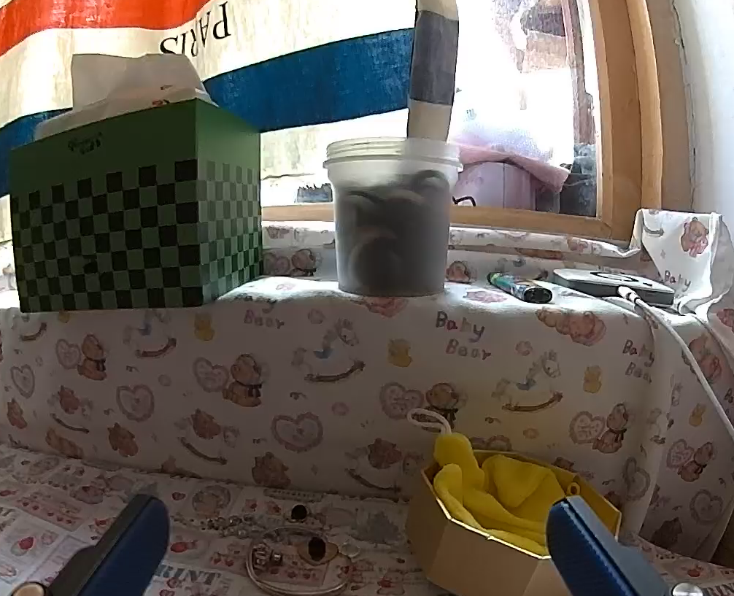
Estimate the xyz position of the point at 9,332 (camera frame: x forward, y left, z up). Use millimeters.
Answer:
(306, 318, -16)

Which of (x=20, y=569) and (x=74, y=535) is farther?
(x=74, y=535)

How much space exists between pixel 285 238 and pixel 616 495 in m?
0.35

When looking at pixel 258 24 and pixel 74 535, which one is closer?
pixel 74 535

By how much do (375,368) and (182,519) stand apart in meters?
0.17

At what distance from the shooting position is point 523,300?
0.947 feet

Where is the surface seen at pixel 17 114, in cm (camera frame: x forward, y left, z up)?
(26.9, 28.8, 17.0)

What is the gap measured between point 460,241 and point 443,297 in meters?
0.10

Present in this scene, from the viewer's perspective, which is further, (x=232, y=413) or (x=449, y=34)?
(x=232, y=413)

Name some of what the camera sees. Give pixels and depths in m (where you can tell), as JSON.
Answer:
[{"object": "bangle", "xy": [299, 583]}, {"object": "yellow-lined gold box", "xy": [491, 567], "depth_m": 0.176}]

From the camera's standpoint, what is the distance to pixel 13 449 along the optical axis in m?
0.32

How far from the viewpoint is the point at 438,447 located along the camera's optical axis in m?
0.24

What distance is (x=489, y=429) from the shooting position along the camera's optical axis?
0.938ft

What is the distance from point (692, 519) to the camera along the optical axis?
273 millimetres

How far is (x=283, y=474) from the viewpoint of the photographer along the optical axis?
0.30 m

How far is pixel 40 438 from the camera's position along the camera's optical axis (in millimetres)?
319

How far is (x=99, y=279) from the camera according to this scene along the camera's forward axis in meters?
0.27

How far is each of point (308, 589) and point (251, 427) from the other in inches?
5.04
